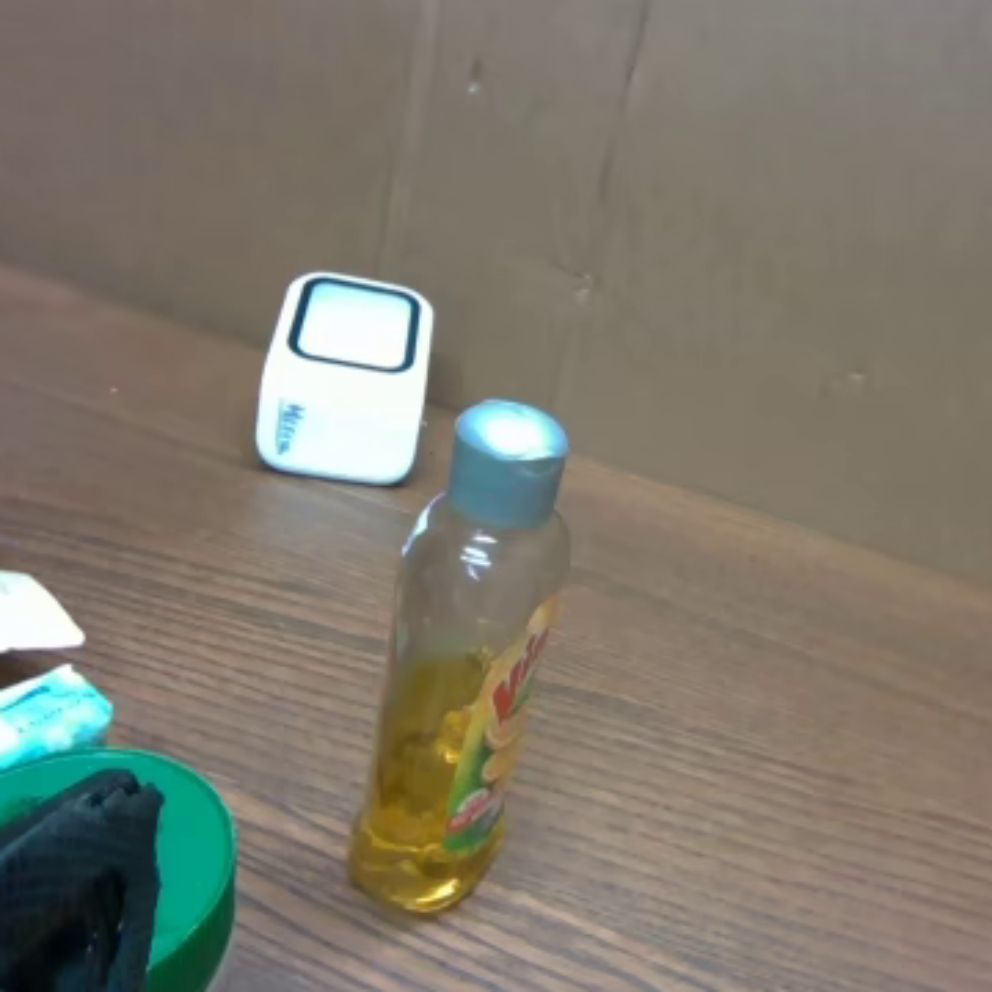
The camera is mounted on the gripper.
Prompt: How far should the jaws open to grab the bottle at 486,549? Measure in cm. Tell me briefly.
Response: That'd be about 3.9 cm.

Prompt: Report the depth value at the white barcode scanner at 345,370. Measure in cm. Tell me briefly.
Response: It's about 51.0 cm away.

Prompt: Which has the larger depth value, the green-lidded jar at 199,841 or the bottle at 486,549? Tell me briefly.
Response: The bottle is the more distant one.

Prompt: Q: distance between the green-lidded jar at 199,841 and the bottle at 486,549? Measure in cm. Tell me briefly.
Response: My estimate is 9.4 cm.

